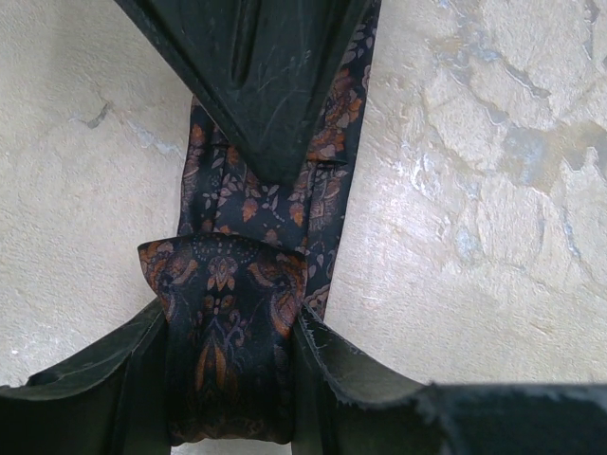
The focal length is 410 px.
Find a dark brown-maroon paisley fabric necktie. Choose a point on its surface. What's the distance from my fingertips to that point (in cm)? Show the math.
Where the fingertips would meet: pixel (234, 296), depth ≈ 14.8 cm
Dark brown-maroon paisley fabric necktie: pixel (233, 274), depth ≈ 11.7 cm
Ahead = object depth − fingertip depth = 11.7 − 14.8 = -3.1 cm
Right of the fingertips ≈ 0.1 cm
Down from the fingertips ≈ -1.1 cm
Total distance = √(ahead² + right² + down²) = √((-3.1)² + 0.1² + (-1.1)²) = 3.3 cm
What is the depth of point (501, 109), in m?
0.165
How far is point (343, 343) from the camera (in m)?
0.095
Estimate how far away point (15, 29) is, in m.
0.156
